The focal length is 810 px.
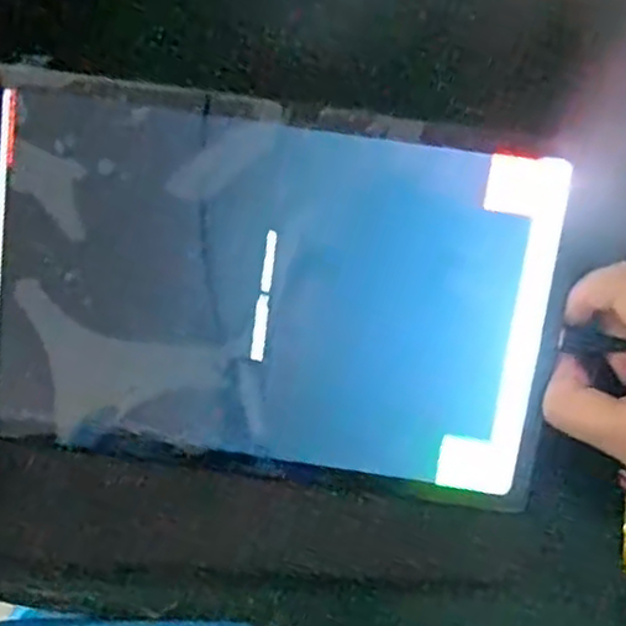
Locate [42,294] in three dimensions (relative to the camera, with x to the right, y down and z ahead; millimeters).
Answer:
(-112, -6, 339)

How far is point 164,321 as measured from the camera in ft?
1.117

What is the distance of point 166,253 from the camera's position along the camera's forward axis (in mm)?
337

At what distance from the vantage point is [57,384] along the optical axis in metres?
0.345

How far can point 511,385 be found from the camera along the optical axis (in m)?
0.328

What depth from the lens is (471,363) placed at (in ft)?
1.084

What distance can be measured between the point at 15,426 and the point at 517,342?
217 millimetres

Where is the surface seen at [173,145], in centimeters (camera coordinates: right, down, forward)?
(-5.6, -6.5, 33.0)

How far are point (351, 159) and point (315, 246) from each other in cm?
3.6

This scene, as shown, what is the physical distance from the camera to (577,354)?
1.059 ft

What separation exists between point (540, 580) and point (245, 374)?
157 millimetres

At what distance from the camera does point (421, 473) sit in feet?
1.091

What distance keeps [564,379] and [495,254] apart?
5.7cm

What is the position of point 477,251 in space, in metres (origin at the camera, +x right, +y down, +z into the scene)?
(0.065, -0.023, 0.325)

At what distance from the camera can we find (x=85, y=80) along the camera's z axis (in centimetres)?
32.7

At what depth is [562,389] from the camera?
320mm

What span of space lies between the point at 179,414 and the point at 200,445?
0.052 ft

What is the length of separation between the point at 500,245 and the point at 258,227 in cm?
9.7
